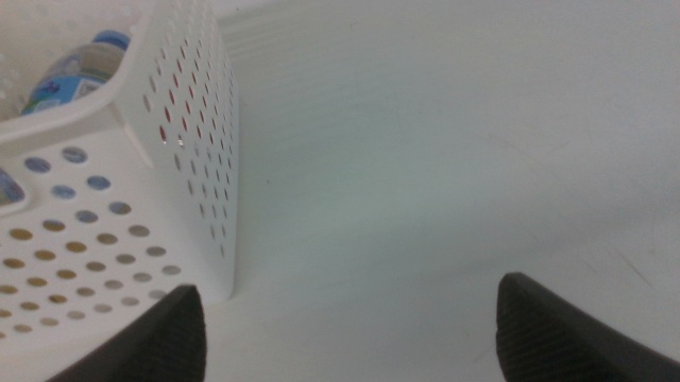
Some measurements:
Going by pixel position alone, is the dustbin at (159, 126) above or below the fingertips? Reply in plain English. The dustbin at (159, 126) appears above the fingertips in the photo.
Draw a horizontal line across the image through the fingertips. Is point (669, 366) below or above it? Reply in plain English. In the image, point (669, 366) is below the fingertips.
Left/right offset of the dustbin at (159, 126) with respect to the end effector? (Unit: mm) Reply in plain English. It comes to 83 mm left.
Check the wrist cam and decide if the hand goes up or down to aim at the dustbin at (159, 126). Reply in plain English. It's up.
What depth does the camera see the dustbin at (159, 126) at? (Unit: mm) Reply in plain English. 213 mm or so.
